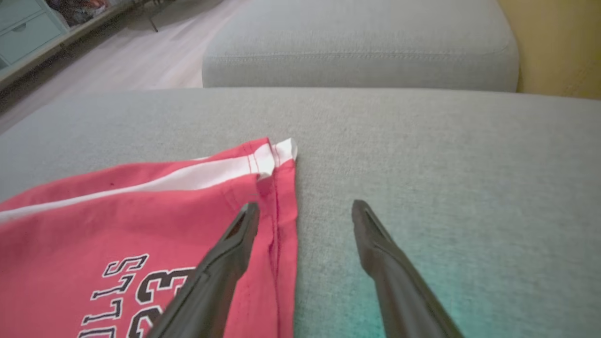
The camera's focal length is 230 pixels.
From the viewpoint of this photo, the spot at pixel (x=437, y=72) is 32.1 centimetres away.
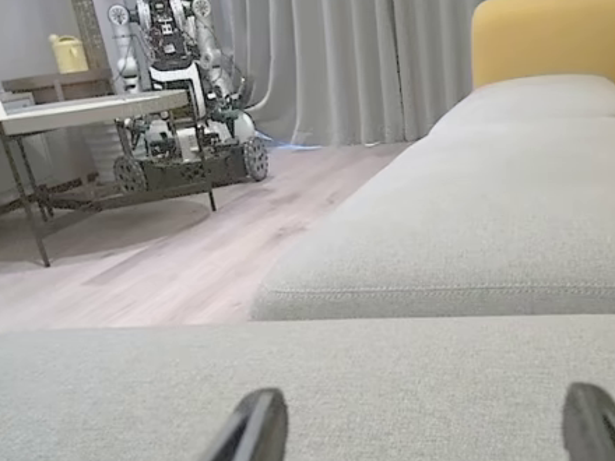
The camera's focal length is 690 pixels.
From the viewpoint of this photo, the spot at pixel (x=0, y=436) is 46.1 centimetres away.
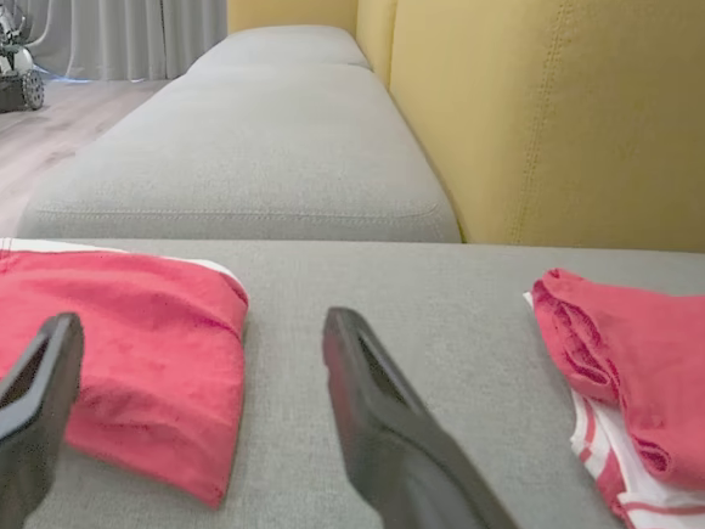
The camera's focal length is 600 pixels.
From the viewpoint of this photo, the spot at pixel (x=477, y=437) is 31.0 centimetres away.
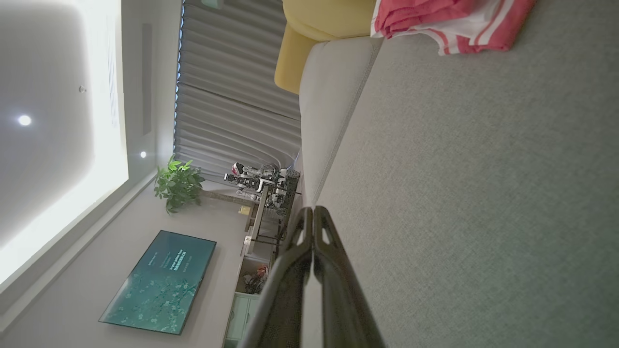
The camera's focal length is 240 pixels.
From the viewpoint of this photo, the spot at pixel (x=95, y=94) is 237.8 centimetres away.
